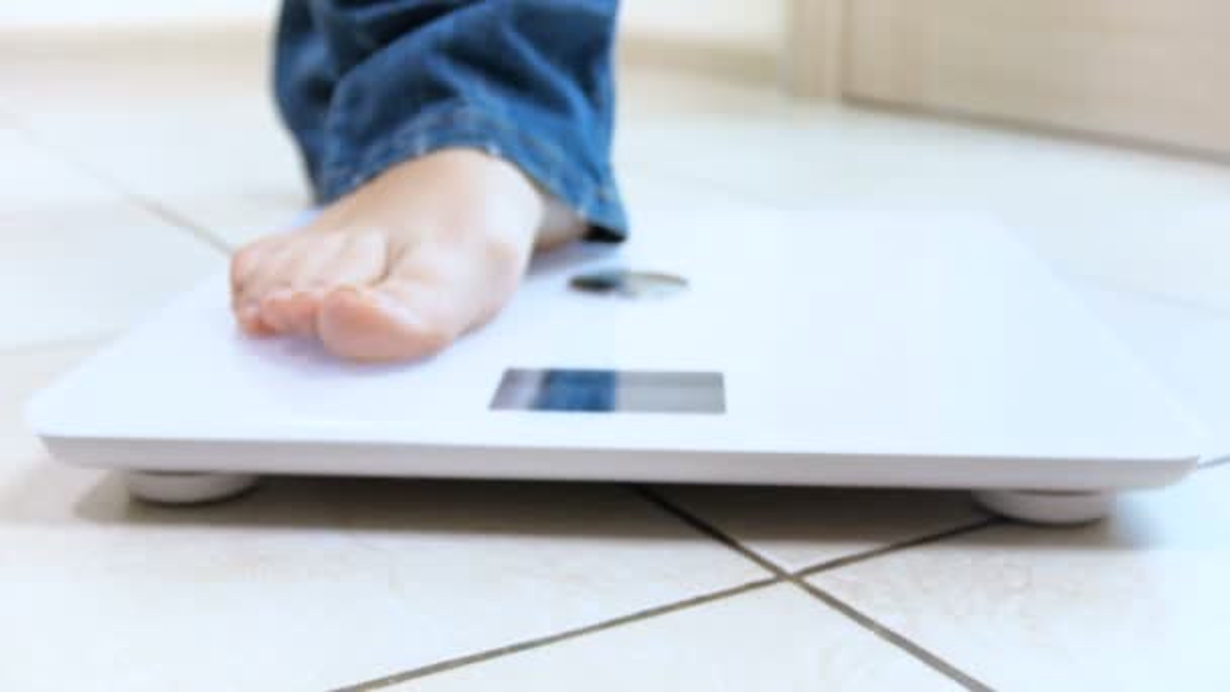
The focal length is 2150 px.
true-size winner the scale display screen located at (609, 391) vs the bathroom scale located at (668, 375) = the bathroom scale
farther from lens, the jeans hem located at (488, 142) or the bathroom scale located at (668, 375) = the jeans hem
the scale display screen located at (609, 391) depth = 59 cm
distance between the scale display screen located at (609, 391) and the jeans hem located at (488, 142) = 16 cm
